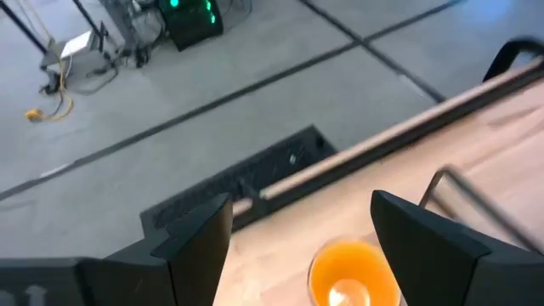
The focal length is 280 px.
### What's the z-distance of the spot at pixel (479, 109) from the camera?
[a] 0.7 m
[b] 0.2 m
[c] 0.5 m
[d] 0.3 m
c

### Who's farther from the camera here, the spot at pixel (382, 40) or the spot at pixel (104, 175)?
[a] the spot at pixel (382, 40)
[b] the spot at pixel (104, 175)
a

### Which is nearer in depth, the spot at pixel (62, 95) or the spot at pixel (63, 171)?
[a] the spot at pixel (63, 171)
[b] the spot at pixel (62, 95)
a

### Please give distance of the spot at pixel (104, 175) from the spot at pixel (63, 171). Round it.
0.3 m.

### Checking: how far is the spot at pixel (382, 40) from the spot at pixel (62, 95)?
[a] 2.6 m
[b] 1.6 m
a

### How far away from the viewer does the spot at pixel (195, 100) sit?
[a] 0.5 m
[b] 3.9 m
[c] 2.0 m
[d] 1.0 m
c

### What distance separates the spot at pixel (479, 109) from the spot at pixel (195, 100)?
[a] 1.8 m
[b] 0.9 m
a

